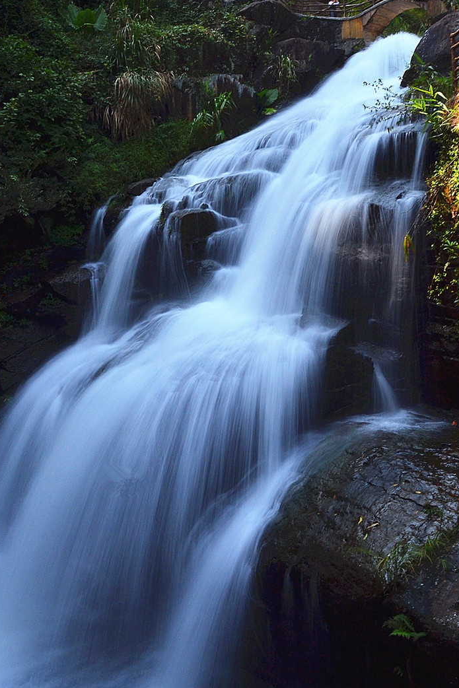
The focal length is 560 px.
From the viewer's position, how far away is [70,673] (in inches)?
195

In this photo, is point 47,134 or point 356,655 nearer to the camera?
point 356,655

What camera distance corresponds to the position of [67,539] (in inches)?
231

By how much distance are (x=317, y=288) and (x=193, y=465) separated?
115 inches

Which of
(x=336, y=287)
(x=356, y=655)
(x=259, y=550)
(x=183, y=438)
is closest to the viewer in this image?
(x=356, y=655)

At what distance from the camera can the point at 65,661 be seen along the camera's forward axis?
5095mm

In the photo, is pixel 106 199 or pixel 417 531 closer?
pixel 417 531

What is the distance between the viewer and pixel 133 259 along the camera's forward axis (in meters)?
9.28

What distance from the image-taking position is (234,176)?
382 inches

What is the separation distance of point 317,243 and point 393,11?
1527 centimetres

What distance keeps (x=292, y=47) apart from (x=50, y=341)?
39.1ft

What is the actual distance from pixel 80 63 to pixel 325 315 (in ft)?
33.0

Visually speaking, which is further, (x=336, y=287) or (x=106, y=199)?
(x=106, y=199)

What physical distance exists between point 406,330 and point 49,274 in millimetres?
6482

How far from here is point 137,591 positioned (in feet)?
17.4

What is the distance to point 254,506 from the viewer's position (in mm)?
5091

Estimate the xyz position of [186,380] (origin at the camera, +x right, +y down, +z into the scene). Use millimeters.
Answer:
(-480, 405, 6302)

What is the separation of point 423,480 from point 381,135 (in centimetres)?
598

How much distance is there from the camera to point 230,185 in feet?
31.4

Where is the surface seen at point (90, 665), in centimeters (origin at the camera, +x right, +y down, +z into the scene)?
(-121, 279, 501)

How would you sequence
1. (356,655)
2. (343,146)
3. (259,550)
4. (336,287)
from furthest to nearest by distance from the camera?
(343,146)
(336,287)
(259,550)
(356,655)

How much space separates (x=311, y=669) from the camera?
4091mm

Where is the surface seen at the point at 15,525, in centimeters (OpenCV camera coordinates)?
(-241, 204, 644)
